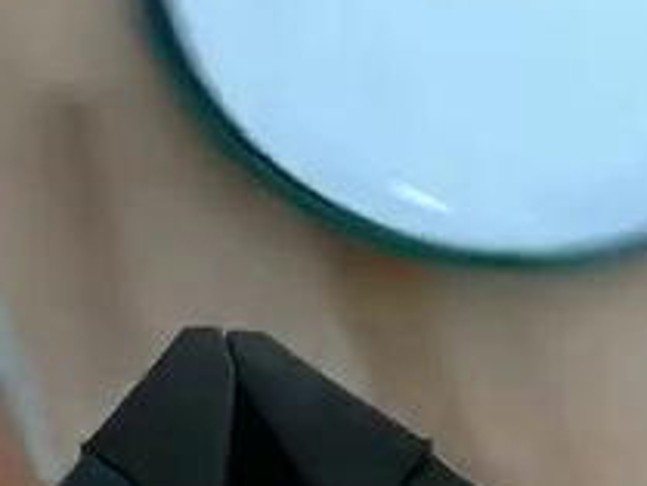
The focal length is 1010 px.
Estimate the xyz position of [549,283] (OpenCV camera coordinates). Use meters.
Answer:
(0.076, 0.014, 0.372)

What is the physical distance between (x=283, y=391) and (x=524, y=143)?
29.3 centimetres

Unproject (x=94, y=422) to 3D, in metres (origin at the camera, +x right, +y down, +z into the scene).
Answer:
(-0.078, 0.061, 0.335)

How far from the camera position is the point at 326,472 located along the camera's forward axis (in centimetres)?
7.4

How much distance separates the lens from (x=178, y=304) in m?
0.351

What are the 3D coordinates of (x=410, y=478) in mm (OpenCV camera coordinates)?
(6, 16, 73)

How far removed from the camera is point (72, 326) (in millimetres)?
343

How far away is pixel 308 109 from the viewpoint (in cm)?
35.8

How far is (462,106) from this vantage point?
371 millimetres

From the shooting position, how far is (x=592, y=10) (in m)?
0.387

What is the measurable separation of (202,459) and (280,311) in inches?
11.07

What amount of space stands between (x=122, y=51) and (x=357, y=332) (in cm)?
13.8

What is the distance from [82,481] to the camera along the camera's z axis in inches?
2.70

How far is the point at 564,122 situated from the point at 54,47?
7.44 inches

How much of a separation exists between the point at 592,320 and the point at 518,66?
0.093 m

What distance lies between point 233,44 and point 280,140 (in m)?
0.039

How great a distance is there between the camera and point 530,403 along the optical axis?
0.358 metres

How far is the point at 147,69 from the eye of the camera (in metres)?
0.376
